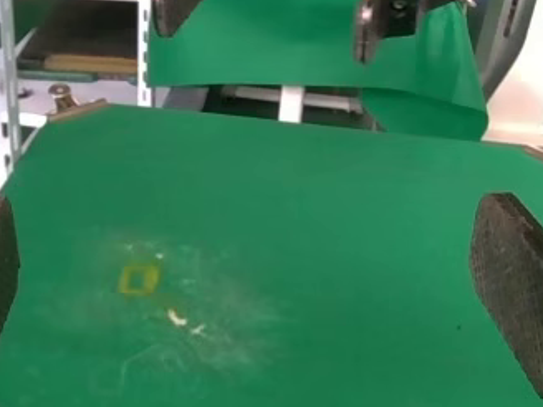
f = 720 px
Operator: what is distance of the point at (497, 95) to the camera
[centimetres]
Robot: around 177.1 centimetres
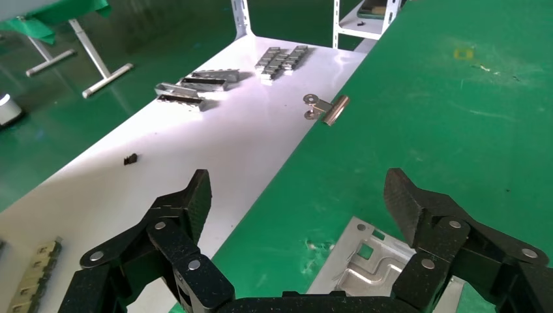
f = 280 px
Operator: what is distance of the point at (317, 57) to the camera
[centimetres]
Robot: around 76.3 centimetres
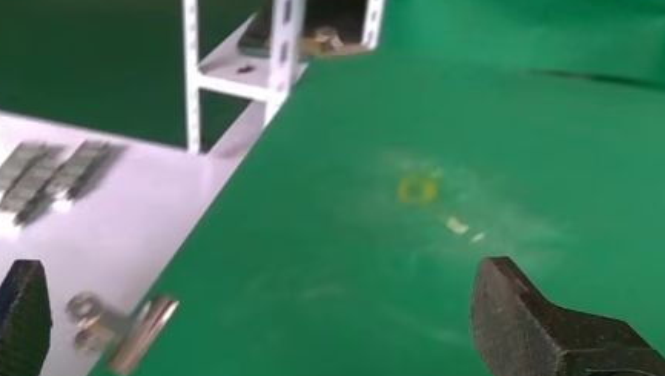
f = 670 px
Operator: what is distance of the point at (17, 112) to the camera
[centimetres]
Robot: around 208.3 centimetres
